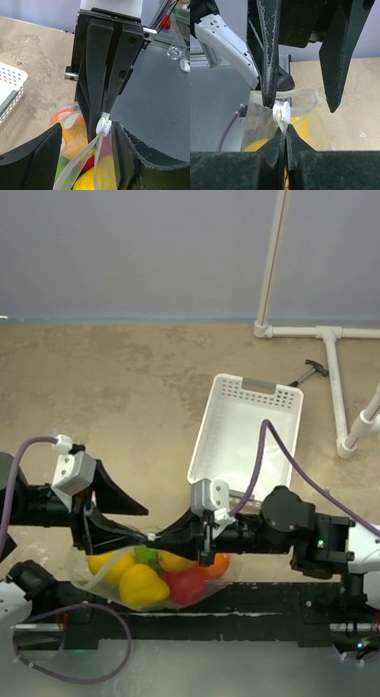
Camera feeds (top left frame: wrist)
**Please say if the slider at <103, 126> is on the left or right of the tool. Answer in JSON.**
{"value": "right"}

